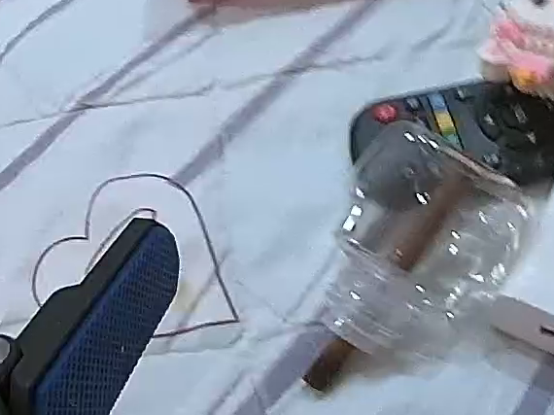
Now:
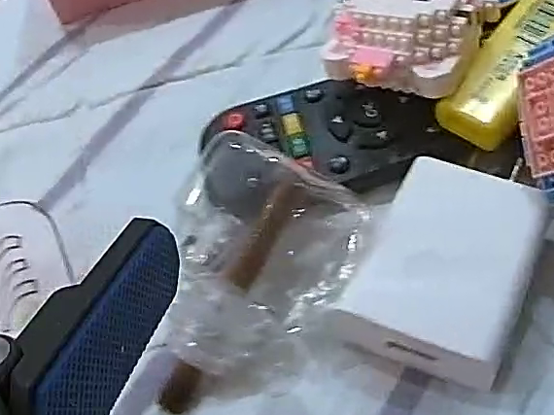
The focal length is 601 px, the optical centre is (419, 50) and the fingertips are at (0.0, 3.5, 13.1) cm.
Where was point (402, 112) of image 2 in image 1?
[547, 118]
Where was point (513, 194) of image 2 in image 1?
out of view
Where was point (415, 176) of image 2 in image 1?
out of view
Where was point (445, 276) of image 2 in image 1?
out of view
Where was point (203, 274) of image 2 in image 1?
[366, 254]
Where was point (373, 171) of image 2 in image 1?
[519, 170]
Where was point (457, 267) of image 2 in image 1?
out of view
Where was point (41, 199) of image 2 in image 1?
[176, 175]
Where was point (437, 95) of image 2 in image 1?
out of view
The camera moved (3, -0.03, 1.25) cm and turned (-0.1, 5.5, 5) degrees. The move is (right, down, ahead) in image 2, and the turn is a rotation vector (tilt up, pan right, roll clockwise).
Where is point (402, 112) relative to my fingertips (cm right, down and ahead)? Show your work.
Match in image 1: (547, 118)
Lens distortion: small
With the camera's turn undone = (547, 118) rotated by (0.1, -5.5, -5) degrees = (493, 107)
Shift in x = 493 - 402 = 91 px
Pixels from centre = 493 - 419 = 74 px
Depth = (focal length × move right - pixels from centre × move ahead) / shift = (601 × 3 - 74 × 1.25) / 91 = (1803 - 92.5) / 91 = 1710.5 / 91 = 18.8 cm
Right of the camera = (x - centre x) × depth / focal length = (402 - 419) × 18.8 / 601 = -0.5 cm
Down from the camera = (y - centre y) × depth / focal length = (112 - 50) × 18.8 / 601 = 1.9 cm
From the fingertips = (right, down, depth) - fingertips = (-0.5, 1.9, 18.8) - (0.0, 3.5, 13.1) = (-0.5, -1.6, 5.7) cm
Would the fingertips close on that exact spot? no
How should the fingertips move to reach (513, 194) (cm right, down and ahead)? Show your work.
Match in image 1: out of view, so can't triangulate
Depth ≈ 14.2 cm
Right of the camera = (x - centre x) × depth / focal length = (513 - 419) × 14.2 / 601 = 2.2 cm
Down from the camera = (y - centre y) × depth / focal length = (194 - 50) × 14.2 / 601 = 3.4 cm
From the fingertips = (right, down, depth) - fingertips = (2.2, 3.4, 14.2) - (0.0, 3.5, 13.1) = (2.2, -0.1, 1.1) cm
Would the fingertips close on that exact spot? maybe
